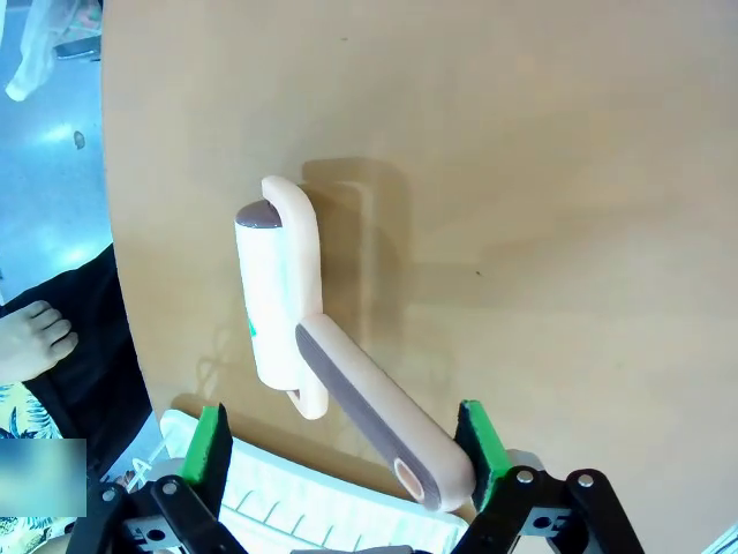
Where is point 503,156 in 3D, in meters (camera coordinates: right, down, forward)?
(0.058, -0.055, 0.169)

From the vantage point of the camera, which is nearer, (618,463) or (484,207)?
(484,207)

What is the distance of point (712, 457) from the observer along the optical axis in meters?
0.201

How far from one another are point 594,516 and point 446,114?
158 mm

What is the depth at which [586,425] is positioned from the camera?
225mm

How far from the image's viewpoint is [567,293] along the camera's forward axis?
190mm

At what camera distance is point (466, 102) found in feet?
0.532

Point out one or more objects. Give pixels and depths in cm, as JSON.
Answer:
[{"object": "table", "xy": [552, 208], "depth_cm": 17.2}]

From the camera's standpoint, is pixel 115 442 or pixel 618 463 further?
pixel 115 442

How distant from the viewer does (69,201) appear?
1414 millimetres

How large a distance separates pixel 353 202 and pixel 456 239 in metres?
0.053

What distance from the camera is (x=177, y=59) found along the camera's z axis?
0.193 m

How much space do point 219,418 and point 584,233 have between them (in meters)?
0.167

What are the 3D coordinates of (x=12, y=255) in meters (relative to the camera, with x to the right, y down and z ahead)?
(-2.088, -0.165, 1.784)

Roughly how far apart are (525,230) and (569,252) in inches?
0.93

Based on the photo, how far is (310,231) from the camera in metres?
0.181

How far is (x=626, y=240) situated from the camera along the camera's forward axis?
166 mm
